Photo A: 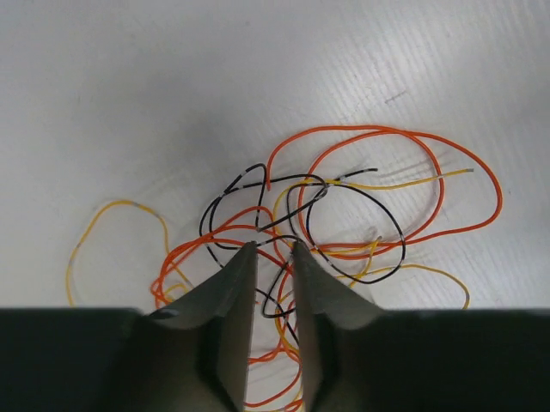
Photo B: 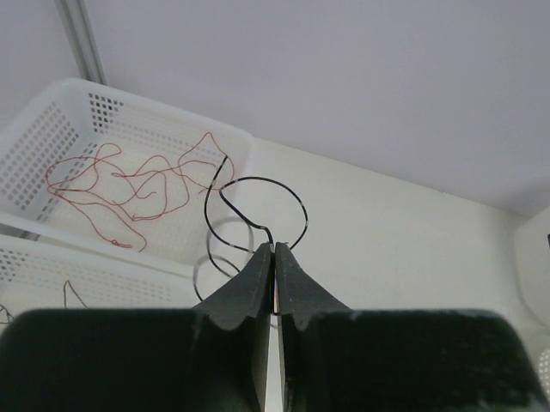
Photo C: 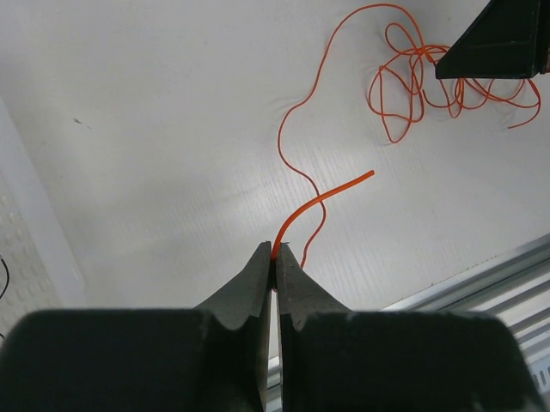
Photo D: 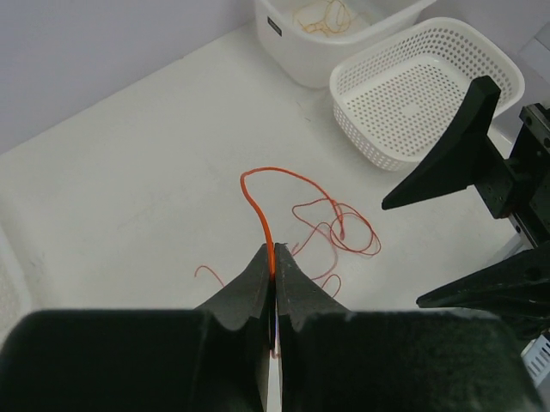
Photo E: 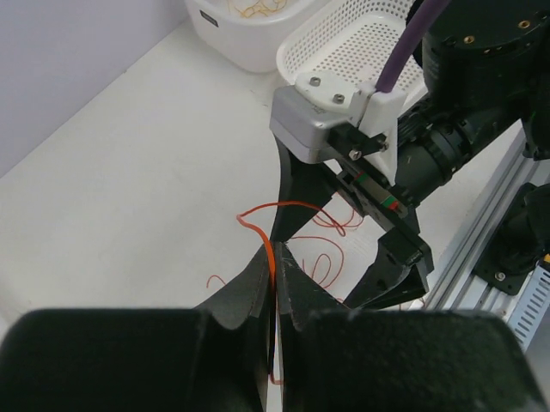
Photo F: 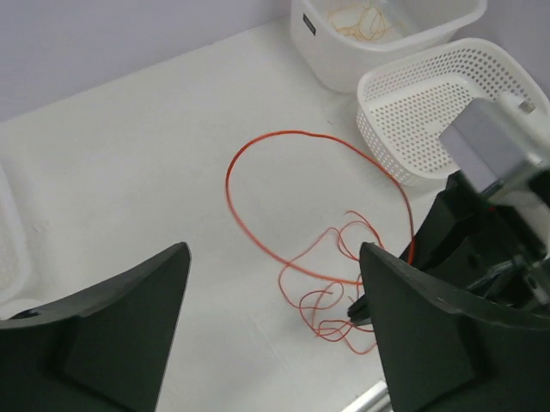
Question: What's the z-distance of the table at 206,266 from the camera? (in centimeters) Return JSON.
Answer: {"value_cm": 54.0}

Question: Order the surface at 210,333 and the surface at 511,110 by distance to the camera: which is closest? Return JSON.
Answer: {"value": "surface at 511,110"}

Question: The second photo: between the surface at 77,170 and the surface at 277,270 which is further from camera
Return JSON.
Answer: {"value": "surface at 77,170"}

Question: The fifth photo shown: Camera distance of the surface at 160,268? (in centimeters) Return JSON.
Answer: {"value_cm": 55.1}

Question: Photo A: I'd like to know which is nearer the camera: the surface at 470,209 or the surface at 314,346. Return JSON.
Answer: {"value": "surface at 314,346"}

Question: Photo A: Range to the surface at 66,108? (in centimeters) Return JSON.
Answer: {"value_cm": 16.7}

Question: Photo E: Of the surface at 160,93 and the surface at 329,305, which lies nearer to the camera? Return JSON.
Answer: {"value": "surface at 329,305"}

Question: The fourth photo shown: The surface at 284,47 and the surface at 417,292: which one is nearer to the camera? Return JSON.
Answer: {"value": "surface at 417,292"}

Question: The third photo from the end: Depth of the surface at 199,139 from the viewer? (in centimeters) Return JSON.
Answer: {"value_cm": 64.7}

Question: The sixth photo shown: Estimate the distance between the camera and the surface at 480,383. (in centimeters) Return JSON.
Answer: {"value_cm": 6.3}

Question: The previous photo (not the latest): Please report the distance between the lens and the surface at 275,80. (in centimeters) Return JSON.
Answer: {"value_cm": 68.1}

